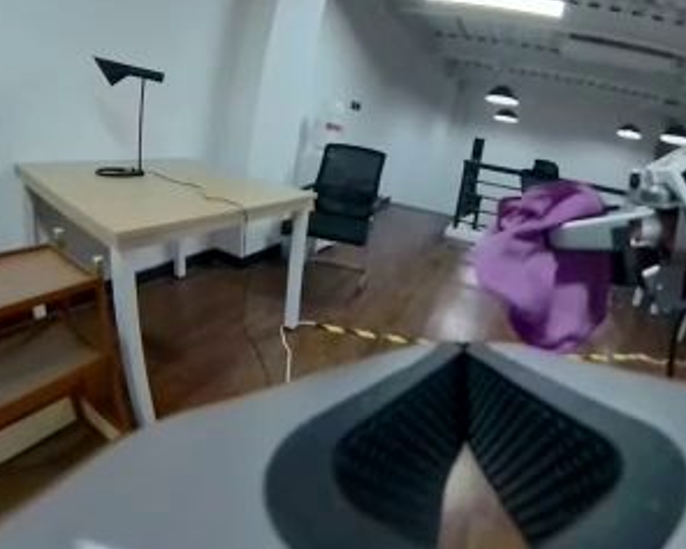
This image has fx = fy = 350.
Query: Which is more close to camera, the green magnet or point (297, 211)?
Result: I can't answer that: there isn't a green magnet in the photo.
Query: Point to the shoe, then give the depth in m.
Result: This photo doesn't show any shoe.
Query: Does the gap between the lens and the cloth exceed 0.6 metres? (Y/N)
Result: N
